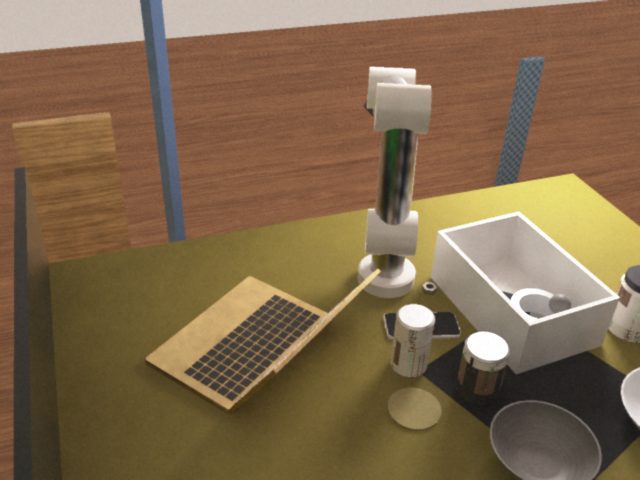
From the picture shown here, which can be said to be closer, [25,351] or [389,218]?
[25,351]

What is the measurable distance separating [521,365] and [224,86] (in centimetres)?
366.2

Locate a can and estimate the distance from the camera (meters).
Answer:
(482, 368), 1.138 meters

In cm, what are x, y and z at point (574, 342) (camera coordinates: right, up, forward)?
(46.8, -18.9, 127.6)

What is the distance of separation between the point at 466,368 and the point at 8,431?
1721mm

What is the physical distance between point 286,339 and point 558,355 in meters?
0.503

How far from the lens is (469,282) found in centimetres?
133.7

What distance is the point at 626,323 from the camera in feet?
4.300

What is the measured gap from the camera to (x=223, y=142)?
12.862 ft

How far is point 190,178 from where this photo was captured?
3.590 metres

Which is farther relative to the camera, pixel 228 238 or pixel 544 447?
pixel 228 238

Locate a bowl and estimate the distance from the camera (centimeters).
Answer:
(544, 443), 112.7 centimeters

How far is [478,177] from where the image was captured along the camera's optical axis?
12.103ft

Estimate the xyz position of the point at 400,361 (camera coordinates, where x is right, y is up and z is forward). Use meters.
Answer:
(0.142, -0.214, 1.223)

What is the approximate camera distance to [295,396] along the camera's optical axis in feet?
3.932

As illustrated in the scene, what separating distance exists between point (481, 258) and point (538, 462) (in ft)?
1.667

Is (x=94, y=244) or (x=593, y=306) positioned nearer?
(x=593, y=306)

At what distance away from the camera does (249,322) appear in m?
1.328

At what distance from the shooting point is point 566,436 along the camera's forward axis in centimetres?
112.4
